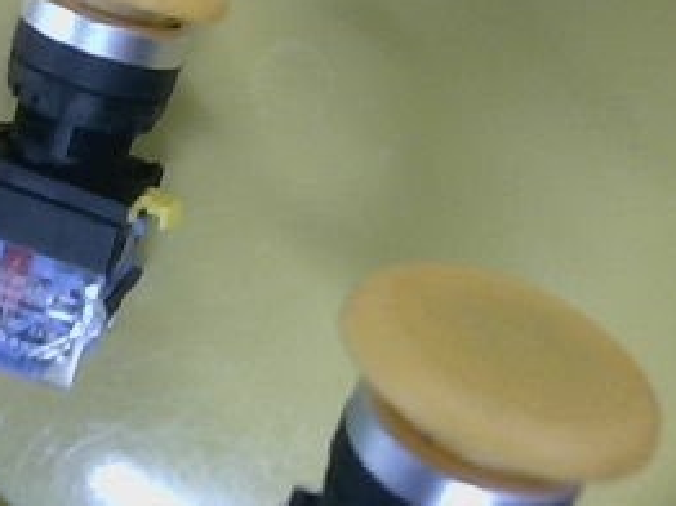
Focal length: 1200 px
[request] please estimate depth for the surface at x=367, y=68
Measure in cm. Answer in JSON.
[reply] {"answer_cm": 22.4}
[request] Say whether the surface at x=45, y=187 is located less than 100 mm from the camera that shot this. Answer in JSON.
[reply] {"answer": false}
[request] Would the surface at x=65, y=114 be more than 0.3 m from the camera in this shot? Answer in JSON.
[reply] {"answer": false}
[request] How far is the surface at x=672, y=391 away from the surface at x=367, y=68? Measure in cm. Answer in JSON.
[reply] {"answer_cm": 8.5}
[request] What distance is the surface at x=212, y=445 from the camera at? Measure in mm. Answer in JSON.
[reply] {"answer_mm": 244}
